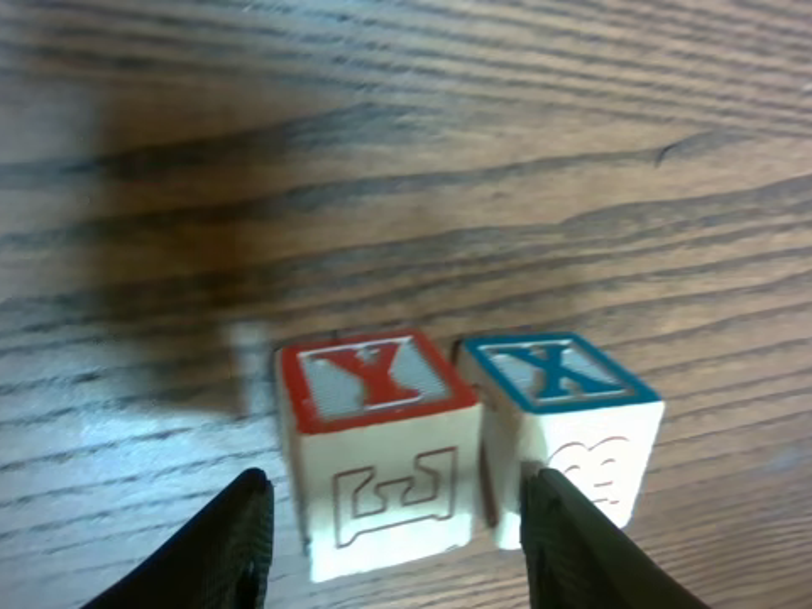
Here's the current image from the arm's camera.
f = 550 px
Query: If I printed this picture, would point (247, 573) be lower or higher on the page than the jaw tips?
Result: lower
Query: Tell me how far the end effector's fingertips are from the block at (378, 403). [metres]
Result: approx. 0.020 m
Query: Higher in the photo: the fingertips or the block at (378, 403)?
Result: the block at (378, 403)
